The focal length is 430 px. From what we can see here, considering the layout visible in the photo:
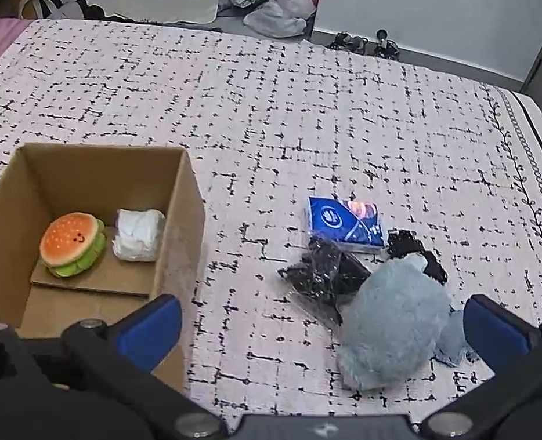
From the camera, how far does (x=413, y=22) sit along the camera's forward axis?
4.716 feet

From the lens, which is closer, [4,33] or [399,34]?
[4,33]

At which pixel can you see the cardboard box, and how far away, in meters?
(180, 226), 0.288 meters

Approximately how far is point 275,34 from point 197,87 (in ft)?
3.688

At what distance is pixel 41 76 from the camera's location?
553mm

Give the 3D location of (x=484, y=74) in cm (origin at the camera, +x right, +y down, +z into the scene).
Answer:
(84.0, -57.9, 150.0)

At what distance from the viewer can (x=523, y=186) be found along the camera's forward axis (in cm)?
48.7

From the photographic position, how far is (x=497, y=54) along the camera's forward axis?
4.756 feet

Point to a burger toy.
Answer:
[73, 244]

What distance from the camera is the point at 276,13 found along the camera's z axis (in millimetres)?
1534

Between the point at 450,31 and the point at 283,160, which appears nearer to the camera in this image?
the point at 283,160

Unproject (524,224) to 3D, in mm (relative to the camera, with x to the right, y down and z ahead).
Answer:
(295, 9, 445)

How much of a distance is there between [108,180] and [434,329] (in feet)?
0.894

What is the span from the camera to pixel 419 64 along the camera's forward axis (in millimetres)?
1472

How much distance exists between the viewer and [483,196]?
18.49 inches

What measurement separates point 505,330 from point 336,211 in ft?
1.002

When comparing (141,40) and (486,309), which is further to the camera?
(141,40)

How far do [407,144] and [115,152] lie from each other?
1.176 ft

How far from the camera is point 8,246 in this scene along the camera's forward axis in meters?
0.301
